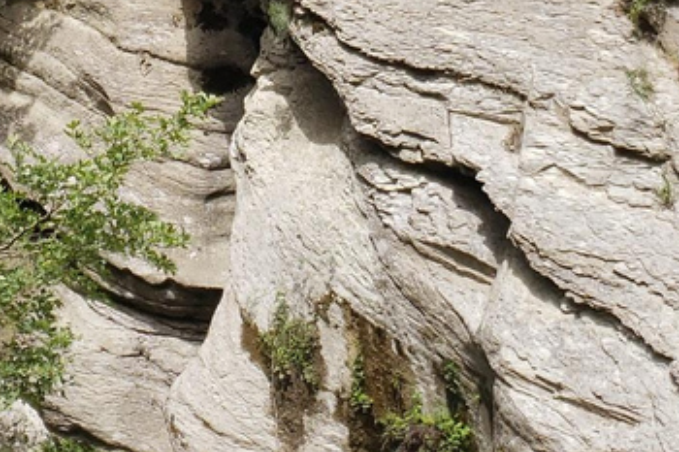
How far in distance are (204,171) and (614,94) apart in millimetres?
5616

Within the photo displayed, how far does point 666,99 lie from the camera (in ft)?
41.7

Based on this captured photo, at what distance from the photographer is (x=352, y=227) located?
13.7 metres

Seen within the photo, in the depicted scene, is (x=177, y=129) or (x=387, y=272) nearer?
(x=177, y=129)

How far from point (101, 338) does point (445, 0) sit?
544 cm

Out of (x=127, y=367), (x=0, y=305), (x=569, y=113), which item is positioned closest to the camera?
(x=0, y=305)

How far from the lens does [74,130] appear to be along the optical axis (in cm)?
1073

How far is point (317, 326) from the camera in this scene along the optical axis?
1391 cm

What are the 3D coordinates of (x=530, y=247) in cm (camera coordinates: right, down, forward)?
(157, 18, 1210)

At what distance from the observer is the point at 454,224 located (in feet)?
42.3

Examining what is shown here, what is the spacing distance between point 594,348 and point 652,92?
2.47 metres

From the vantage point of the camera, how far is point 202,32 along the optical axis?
1751cm

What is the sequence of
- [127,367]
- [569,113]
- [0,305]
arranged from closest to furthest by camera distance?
[0,305] → [569,113] → [127,367]

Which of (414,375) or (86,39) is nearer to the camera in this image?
(414,375)

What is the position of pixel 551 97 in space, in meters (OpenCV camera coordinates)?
(1.84, -1.11, 12.81)

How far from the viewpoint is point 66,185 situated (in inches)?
427

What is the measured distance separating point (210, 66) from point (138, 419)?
166 inches

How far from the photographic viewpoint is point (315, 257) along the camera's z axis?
1393cm

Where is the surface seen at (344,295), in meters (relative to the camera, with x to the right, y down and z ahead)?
(0.05, 0.65, 13.74)

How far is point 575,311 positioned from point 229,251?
4.46 m

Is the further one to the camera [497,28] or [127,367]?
[127,367]

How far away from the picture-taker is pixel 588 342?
11.8 m

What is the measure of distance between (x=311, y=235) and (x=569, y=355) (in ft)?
10.6
